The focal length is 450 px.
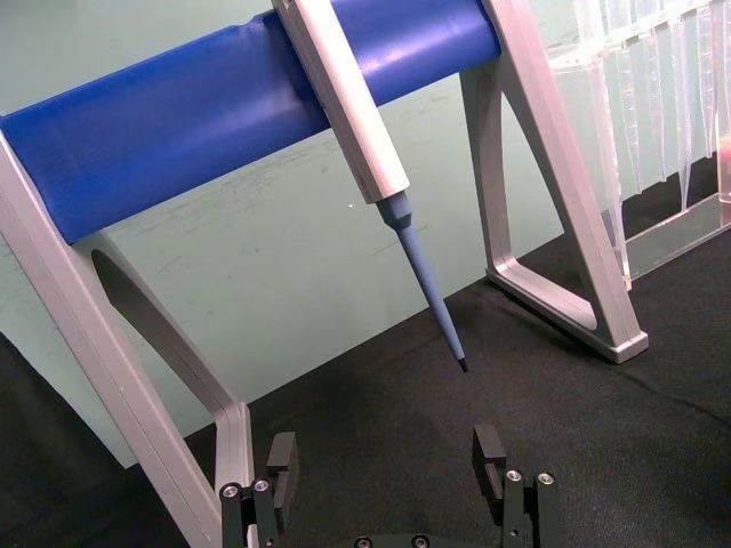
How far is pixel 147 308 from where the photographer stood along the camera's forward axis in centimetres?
30.2

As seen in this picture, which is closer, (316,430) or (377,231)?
(316,430)

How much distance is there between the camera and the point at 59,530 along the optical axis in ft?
1.14

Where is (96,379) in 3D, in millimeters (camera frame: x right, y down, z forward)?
(-137, 57, 225)

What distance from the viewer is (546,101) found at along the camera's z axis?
10.11 inches

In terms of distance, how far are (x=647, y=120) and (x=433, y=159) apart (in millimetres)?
330

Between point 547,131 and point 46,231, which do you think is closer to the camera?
point 46,231

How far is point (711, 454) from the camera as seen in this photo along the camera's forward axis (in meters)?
0.22

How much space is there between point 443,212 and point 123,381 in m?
0.60

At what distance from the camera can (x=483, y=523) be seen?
234 mm

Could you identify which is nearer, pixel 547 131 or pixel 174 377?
pixel 547 131

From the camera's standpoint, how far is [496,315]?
0.39m

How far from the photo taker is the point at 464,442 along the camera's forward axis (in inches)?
11.17

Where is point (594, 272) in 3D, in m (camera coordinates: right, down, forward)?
(0.141, 0.003, 0.278)

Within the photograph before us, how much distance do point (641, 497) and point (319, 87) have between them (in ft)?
0.82

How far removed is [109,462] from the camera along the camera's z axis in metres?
0.61

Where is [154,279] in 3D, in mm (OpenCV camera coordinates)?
(-296, 17, 623)

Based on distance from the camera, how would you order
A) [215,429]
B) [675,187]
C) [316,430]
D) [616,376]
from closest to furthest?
[616,376]
[316,430]
[215,429]
[675,187]

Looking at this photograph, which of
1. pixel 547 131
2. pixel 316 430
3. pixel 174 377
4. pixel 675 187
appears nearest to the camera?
pixel 547 131

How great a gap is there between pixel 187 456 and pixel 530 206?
0.72m

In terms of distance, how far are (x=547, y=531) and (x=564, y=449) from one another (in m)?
0.14

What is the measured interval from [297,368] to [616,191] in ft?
1.83

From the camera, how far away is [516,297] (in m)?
0.40
